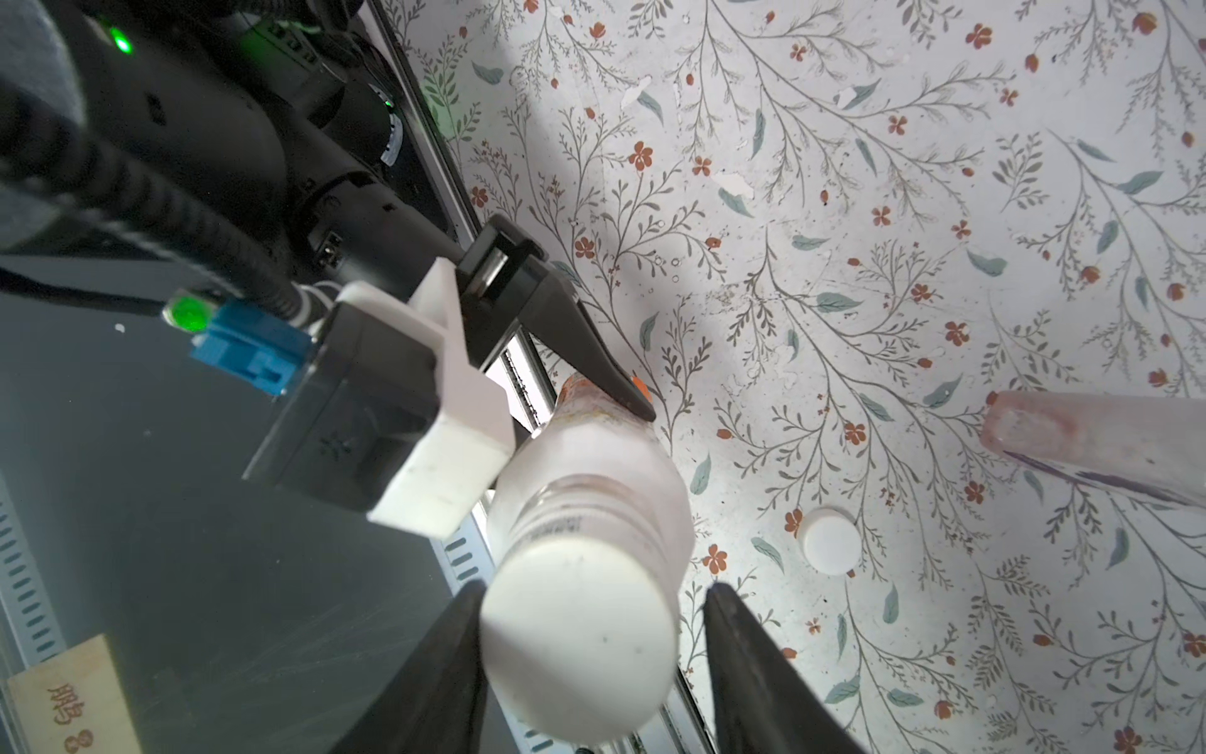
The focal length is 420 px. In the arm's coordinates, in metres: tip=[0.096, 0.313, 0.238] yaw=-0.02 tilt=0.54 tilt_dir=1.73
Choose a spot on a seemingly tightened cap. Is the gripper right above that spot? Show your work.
Seemingly tightened cap: pixel (579, 636)
Where the gripper would land: (600, 610)
Gap right in the picture ≈ -0.003 m
Gap up in the picture ≈ 0.003 m
Picture right, in the arm's axes = (cos(yaw), sin(yaw)) = (cos(-0.02), sin(-0.02)) = (1.000, -0.020)
Picture up, in the arm's axes = (-sin(yaw), cos(yaw)) = (0.020, 1.000)
Move = gap right × picture right + gap up × picture up = -0.003 × (1.000, -0.020) + 0.003 × (0.020, 1.000) = (-0.003, 0.003) m
New position = tip + move = (0.096, 0.313) + (-0.003, 0.003) = (0.093, 0.316) m
Length of the move = √((-0.003)² + 0.003²) = 0.004 m
Lined up (within 0.02 m)? 0.004 < 0.02, so yes
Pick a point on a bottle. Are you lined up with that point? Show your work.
Bottle: pixel (588, 488)
Where the gripper would land: (600, 610)
Gap right in the picture ≈ -0.003 m
Gap up in the picture ≈ 0.025 m
Picture right, in the arm's axes = (cos(yaw), sin(yaw)) = (cos(-0.02), sin(-0.02)) = (1.000, -0.020)
Picture up, in the arm's axes = (-sin(yaw), cos(yaw)) = (0.020, 1.000)
Move = gap right × picture right + gap up × picture up = -0.003 × (1.000, -0.020) + 0.025 × (0.020, 1.000) = (-0.003, 0.025) m
New position = tip + move = (0.096, 0.313) + (-0.003, 0.025) = (0.093, 0.338) m
Length of the move = √((-0.003)² + 0.025²) = 0.025 m
Lined up (within 0.02 m)? 0.025 ≥ 0.02, so no
